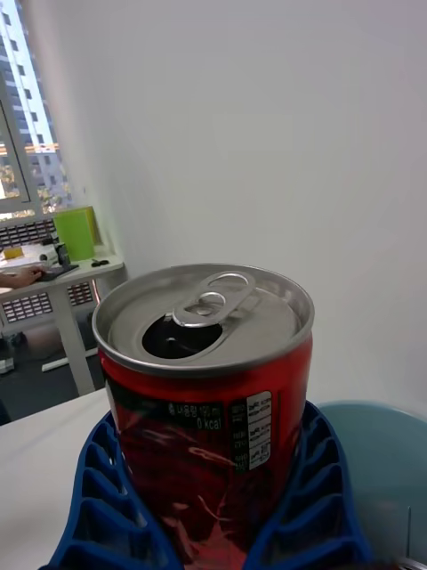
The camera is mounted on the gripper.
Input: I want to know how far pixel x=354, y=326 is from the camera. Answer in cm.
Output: 35 centimeters
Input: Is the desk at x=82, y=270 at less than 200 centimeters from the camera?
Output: yes
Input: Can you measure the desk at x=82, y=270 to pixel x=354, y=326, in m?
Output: 1.34 meters
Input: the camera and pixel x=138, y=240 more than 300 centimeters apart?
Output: no
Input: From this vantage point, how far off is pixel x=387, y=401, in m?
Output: 0.34 meters
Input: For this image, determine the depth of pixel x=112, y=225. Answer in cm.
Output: 150 centimeters
